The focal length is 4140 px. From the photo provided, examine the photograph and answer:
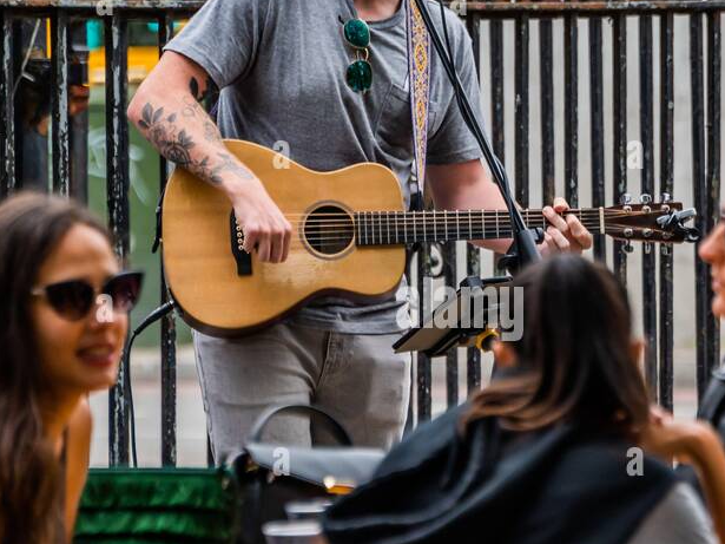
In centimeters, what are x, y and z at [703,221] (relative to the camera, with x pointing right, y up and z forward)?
(118, 18, 1432)

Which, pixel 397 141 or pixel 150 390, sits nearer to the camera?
pixel 397 141

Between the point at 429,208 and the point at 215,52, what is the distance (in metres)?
1.28

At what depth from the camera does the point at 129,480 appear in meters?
7.02

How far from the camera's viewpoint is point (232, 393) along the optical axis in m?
10.4

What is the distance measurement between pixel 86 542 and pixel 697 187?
7310 millimetres

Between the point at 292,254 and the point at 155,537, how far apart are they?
3.63 meters

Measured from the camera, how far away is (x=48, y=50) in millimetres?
12951

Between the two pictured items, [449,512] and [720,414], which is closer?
[449,512]

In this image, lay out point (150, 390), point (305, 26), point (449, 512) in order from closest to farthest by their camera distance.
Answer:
point (449, 512) → point (305, 26) → point (150, 390)

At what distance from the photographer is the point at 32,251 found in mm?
6649

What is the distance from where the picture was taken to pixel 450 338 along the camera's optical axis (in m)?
9.41

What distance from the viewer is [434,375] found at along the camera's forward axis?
66.3ft

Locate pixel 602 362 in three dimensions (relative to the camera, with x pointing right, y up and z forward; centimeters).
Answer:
(34, -13, 591)

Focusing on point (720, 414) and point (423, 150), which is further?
point (423, 150)

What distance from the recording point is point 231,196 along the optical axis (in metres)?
10.1

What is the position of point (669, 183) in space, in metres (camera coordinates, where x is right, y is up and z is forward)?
(1.03, 0.30, 13.93)

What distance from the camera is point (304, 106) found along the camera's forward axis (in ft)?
34.8

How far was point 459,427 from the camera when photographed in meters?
5.93

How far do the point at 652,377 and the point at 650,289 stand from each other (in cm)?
141

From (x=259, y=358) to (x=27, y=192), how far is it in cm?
345

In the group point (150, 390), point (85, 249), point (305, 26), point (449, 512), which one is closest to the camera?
point (449, 512)

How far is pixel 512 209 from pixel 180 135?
1265mm
